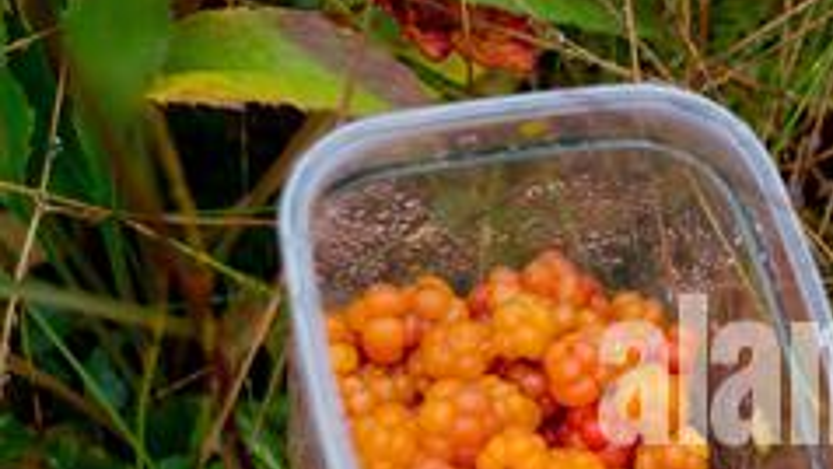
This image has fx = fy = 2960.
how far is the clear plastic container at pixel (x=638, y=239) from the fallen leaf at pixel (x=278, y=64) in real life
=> It's about 10.0 centimetres.
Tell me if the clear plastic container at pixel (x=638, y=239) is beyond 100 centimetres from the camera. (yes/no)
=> no
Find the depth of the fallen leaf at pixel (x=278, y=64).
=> 72.1 centimetres from the camera.
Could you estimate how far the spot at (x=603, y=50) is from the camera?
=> The spot at (x=603, y=50) sits about 80.0 centimetres away.
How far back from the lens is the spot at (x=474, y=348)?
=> That's 70.5 centimetres.
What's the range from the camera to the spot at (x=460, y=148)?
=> 71.9 centimetres, roughly.
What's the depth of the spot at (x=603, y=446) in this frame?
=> About 70.6 centimetres from the camera.
